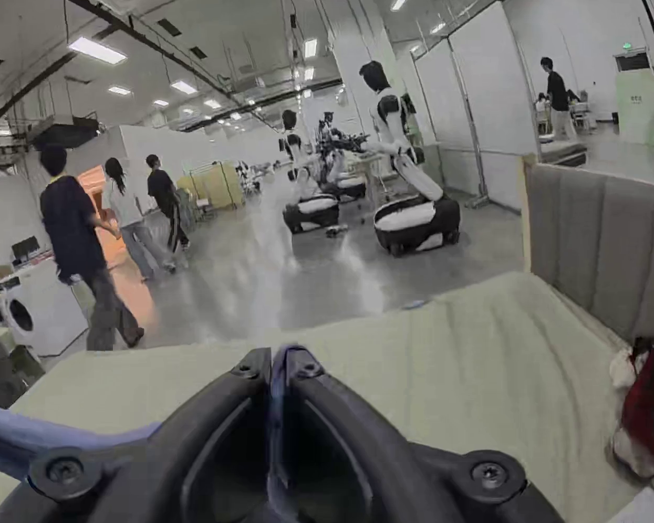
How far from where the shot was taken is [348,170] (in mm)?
4857

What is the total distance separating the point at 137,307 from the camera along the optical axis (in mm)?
2842

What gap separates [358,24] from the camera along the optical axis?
14.762ft

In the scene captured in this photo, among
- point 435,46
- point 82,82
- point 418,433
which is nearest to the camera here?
point 418,433

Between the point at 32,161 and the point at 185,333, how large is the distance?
7.25m

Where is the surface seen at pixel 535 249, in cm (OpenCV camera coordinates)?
(68.4, -2.0, 83.2)

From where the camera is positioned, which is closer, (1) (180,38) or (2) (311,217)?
(2) (311,217)

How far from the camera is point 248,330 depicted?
1.96m

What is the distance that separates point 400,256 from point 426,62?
8.069 ft

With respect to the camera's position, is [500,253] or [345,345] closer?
[345,345]

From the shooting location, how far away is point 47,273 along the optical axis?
6.364 feet

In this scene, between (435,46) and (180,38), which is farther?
(180,38)

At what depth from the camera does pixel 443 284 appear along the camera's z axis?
185.6 cm

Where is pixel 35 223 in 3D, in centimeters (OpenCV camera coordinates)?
(-714.9, -71.2, 490.0)

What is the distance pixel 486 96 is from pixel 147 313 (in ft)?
12.81

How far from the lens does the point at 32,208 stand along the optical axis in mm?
4828

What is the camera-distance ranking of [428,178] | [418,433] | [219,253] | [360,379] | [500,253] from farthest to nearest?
1. [219,253]
2. [428,178]
3. [500,253]
4. [360,379]
5. [418,433]

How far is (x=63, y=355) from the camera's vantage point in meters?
1.91

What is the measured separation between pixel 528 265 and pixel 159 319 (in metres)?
2.75

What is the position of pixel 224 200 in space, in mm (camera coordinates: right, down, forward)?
(-2627, -1554, 7187)

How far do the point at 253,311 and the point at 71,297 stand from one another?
1.95 m

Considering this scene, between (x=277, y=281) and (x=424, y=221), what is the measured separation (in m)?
1.36

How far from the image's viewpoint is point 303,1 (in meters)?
4.97
